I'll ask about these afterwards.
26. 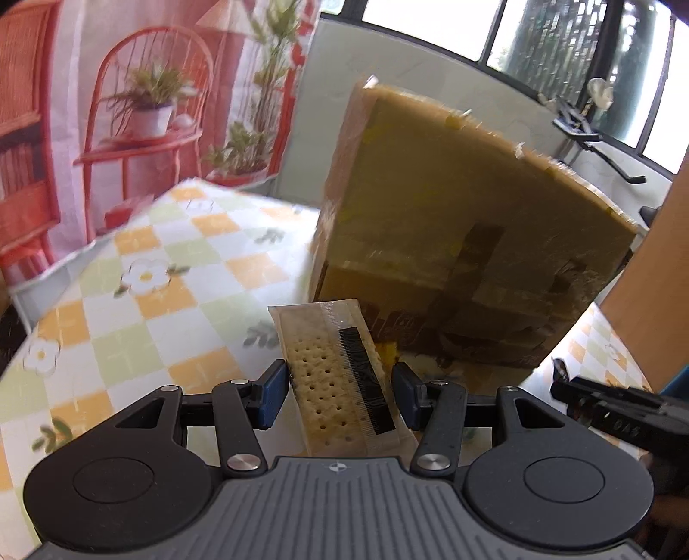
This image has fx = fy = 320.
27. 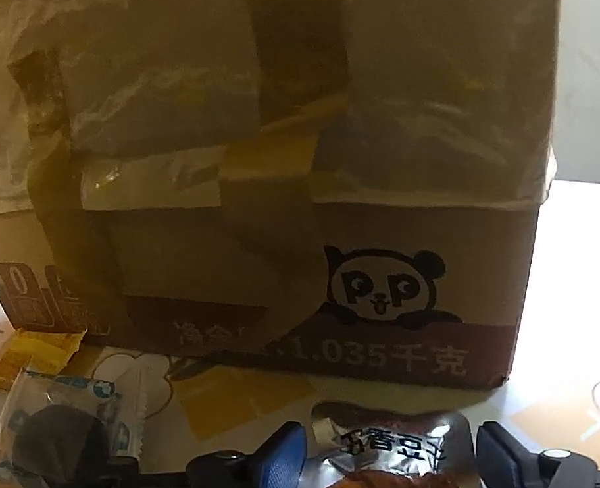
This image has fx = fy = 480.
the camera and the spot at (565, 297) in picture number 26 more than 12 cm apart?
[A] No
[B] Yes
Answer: [B]
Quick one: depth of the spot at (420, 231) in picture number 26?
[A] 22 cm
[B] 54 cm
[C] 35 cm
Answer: [A]
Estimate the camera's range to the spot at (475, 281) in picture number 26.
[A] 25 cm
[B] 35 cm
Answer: [A]
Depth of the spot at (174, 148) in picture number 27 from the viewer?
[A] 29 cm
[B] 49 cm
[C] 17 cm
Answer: [C]
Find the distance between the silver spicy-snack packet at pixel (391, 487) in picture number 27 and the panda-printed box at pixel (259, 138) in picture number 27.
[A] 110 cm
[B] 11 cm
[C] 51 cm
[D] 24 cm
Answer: [B]
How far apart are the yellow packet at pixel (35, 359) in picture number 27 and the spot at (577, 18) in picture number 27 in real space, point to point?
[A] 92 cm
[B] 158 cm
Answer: [B]
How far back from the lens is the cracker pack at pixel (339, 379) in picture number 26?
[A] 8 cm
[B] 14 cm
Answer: [B]
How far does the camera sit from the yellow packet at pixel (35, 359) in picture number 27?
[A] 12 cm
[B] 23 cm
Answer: [B]
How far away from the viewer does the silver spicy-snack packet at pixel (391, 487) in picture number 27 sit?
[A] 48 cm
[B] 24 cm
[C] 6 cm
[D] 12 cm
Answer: [D]
